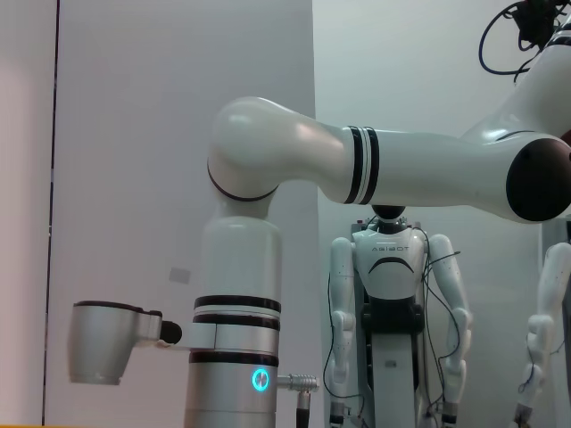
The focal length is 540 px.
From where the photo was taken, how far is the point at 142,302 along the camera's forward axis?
0.797 meters

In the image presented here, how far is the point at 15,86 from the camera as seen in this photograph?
0.779 m

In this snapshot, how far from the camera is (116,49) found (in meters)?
0.849

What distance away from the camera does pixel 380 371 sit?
2512mm

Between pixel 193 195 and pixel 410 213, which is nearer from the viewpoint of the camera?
pixel 193 195

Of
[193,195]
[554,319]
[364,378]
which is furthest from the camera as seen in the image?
[364,378]

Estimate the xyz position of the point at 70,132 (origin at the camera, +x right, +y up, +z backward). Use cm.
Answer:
(-32.0, 13.0, -84.2)

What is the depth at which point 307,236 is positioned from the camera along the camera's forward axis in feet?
2.567

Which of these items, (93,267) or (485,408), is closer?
(93,267)

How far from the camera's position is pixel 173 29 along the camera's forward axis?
2.761 feet

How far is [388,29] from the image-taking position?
2.846 metres

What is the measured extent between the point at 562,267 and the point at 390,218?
756 millimetres

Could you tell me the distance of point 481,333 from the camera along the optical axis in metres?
2.752

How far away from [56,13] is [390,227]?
1698 millimetres

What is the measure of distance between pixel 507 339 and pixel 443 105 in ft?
4.000

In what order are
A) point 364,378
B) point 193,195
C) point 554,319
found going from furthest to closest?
point 364,378, point 554,319, point 193,195

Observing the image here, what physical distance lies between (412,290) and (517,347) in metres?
0.817

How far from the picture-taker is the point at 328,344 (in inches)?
97.28

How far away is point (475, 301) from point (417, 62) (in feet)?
4.124

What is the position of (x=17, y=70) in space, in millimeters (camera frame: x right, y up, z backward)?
(-374, 209, -784)

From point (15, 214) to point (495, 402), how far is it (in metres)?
2.597

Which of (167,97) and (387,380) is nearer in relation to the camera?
(167,97)

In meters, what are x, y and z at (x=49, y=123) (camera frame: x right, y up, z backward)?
(-0.353, 0.143, -0.841)
